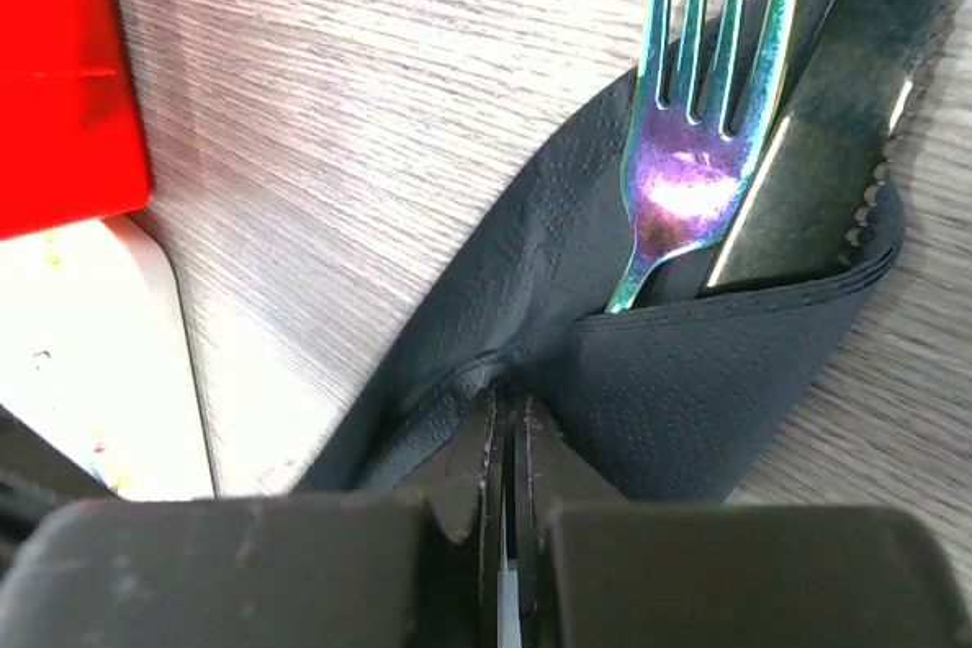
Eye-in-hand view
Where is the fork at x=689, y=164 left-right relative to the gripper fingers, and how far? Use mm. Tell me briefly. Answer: 29 mm right to line up with the fork at x=689, y=164.
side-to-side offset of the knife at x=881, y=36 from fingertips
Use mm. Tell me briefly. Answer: 48 mm right, approximately.
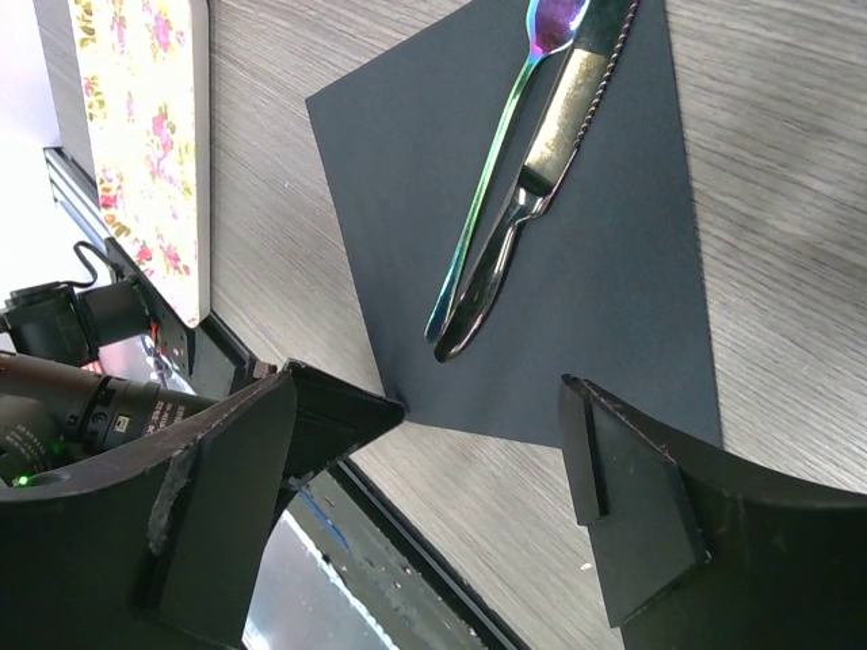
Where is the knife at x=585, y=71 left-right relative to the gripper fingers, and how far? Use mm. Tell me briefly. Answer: 56 mm right to line up with the knife at x=585, y=71.
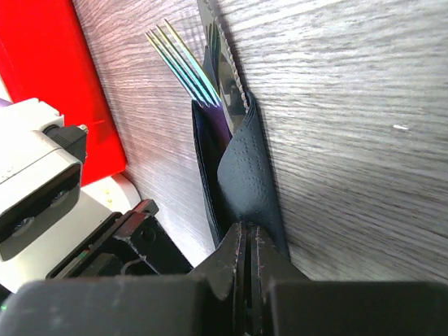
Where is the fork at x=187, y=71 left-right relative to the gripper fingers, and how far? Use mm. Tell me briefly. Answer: 33 mm left to line up with the fork at x=187, y=71.
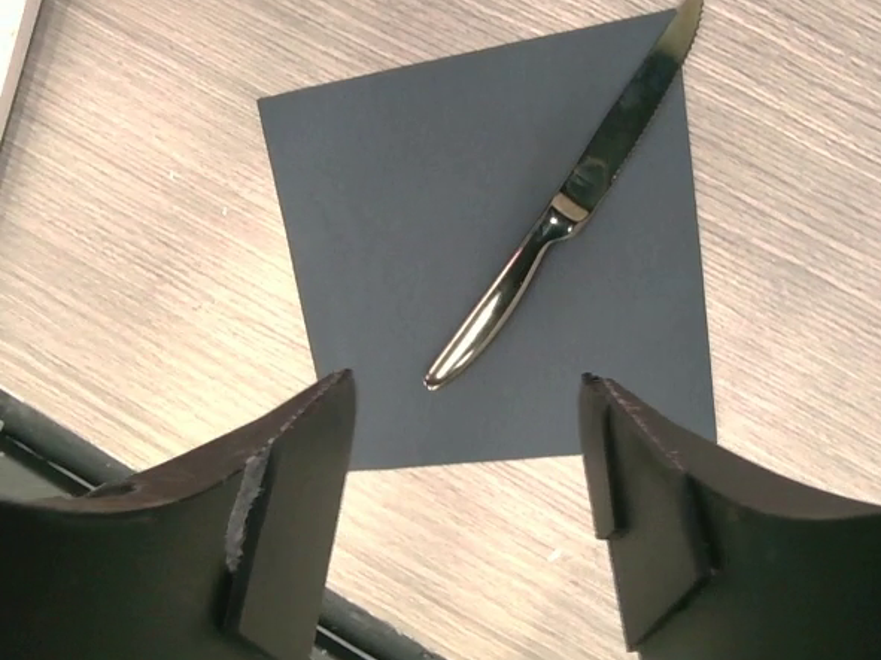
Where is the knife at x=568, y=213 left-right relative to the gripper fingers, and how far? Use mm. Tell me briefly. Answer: 43 mm right to line up with the knife at x=568, y=213.
